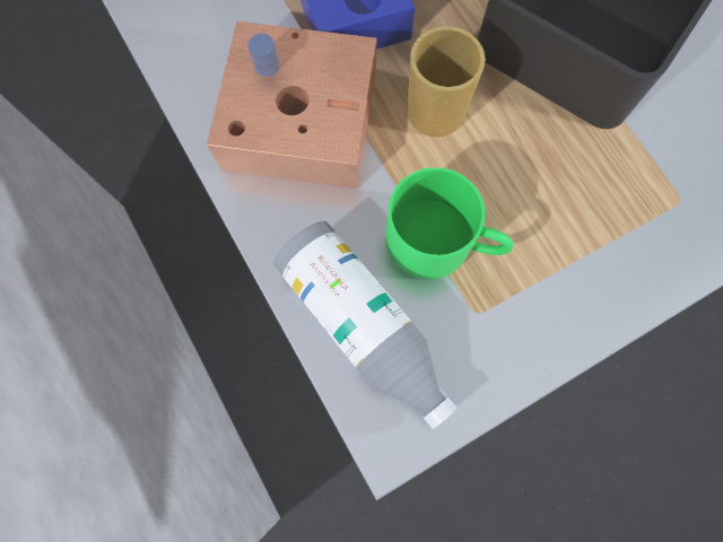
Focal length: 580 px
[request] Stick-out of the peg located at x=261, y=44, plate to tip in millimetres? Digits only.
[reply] 35
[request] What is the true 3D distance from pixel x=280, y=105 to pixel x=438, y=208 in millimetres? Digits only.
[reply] 202
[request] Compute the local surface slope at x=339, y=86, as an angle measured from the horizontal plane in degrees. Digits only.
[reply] 0
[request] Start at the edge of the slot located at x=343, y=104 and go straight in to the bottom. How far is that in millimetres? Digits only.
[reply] 5
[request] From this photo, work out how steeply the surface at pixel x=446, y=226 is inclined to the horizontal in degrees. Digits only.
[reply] 0
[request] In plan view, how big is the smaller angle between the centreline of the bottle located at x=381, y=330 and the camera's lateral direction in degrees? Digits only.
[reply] 51
